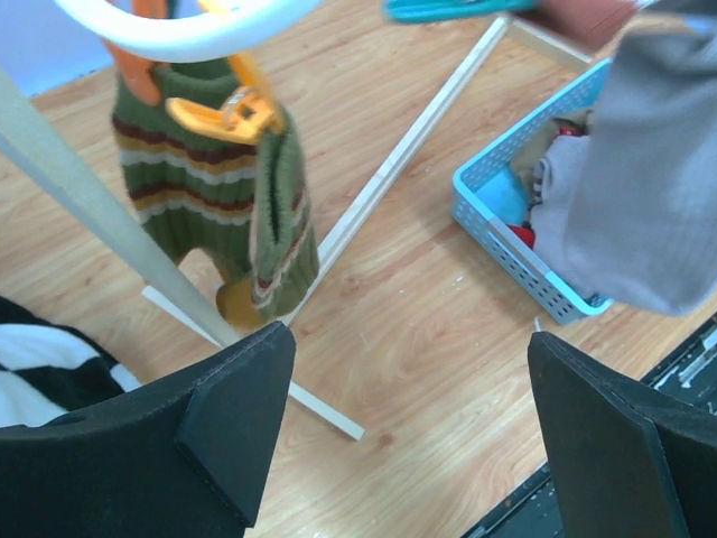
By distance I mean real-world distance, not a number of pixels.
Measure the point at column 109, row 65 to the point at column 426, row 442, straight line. 24.3 in
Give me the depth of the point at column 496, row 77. 26.4 in
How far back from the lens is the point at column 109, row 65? 26.1 in
